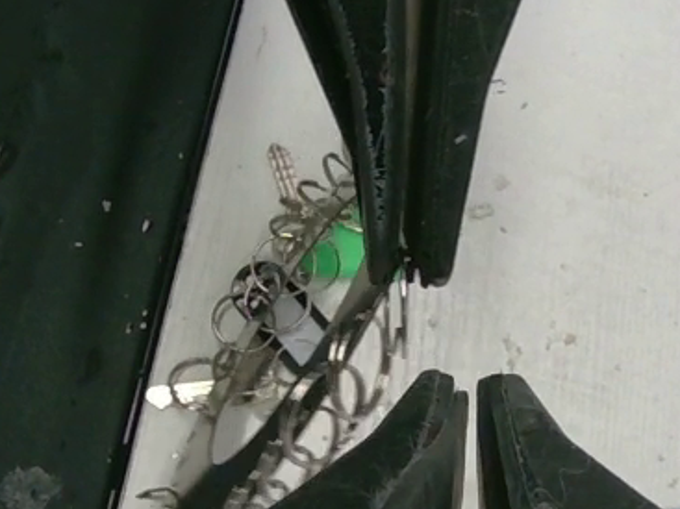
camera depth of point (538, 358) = 12.1 in
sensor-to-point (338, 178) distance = 12.7 in
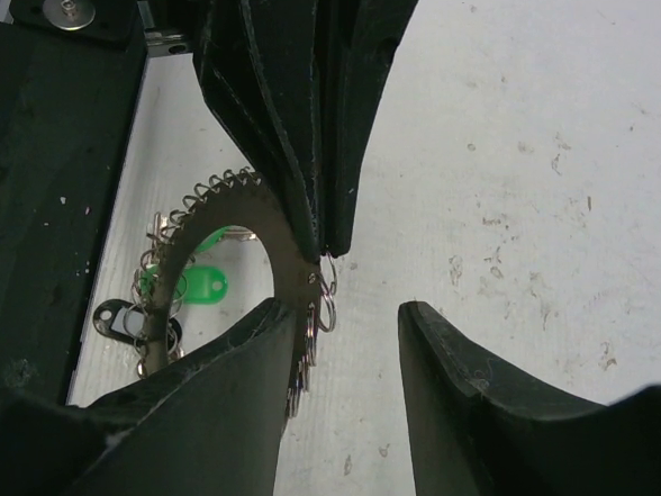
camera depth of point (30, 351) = 10.5 in
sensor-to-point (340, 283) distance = 12.5 in
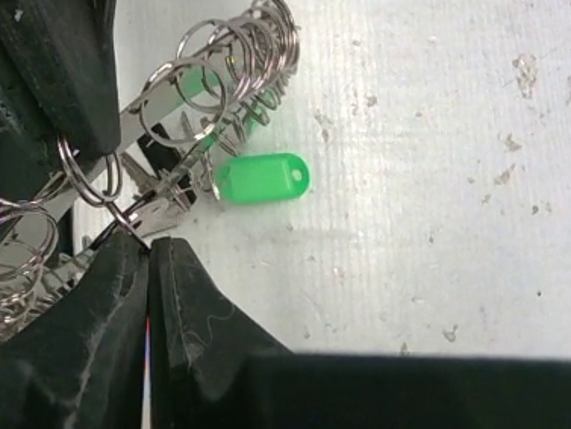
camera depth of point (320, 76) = 13.1 in
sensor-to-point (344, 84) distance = 13.1 in
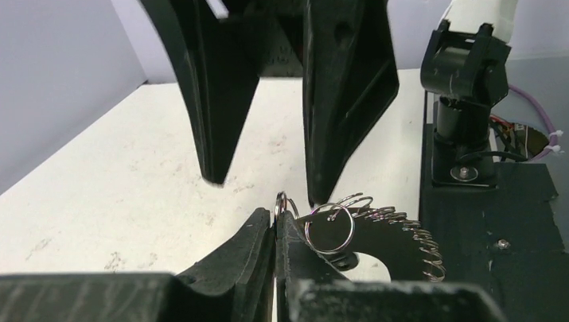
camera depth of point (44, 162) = 26.7 in
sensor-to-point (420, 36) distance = 27.4 in
